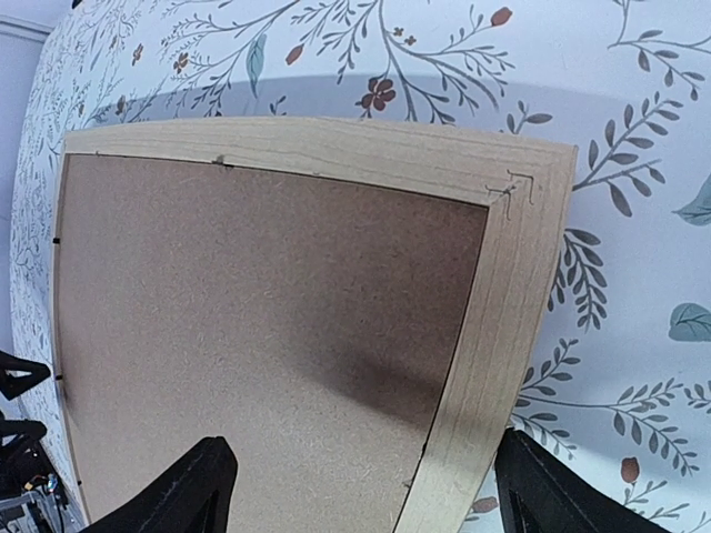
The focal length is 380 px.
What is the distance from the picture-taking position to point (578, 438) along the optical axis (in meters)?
0.093

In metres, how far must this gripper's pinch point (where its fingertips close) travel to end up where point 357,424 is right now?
0.020

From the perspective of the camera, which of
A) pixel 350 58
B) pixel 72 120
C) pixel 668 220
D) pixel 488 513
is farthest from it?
pixel 72 120

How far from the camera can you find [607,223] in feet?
0.294

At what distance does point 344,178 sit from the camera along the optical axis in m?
0.108

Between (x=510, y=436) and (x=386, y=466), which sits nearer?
(x=510, y=436)

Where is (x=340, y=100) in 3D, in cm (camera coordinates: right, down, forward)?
(-0.6, -6.0, 13.1)

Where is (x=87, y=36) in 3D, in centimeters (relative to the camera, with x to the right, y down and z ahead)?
(-29.7, -25.1, 29.0)

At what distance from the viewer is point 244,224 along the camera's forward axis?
12.9 centimetres

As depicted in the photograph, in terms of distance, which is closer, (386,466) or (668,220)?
(668,220)

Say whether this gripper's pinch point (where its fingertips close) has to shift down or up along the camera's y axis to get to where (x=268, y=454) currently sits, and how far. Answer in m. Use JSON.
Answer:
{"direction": "down", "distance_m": 0.023}

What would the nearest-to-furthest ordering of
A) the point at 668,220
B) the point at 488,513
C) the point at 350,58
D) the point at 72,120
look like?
the point at 668,220, the point at 488,513, the point at 350,58, the point at 72,120

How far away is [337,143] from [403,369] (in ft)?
0.223

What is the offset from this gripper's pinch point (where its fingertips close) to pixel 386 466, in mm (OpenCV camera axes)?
(8, 12, 15)

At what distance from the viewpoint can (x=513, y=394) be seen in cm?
8.7

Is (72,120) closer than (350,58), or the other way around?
(350,58)

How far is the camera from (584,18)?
0.087m

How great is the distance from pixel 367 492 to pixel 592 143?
0.131 m

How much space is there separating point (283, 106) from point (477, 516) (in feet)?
0.570

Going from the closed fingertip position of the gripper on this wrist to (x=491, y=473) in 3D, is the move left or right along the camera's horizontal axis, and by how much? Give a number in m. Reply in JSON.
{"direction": "right", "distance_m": 0.043}

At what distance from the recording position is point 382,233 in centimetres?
10.4

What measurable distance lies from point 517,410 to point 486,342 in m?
0.032

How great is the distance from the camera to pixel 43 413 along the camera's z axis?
15.97 inches

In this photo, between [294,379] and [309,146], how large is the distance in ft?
0.251

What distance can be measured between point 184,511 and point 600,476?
0.117m

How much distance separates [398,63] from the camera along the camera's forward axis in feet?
0.391

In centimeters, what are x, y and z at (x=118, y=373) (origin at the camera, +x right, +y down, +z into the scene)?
(-14.7, 6.7, 19.4)
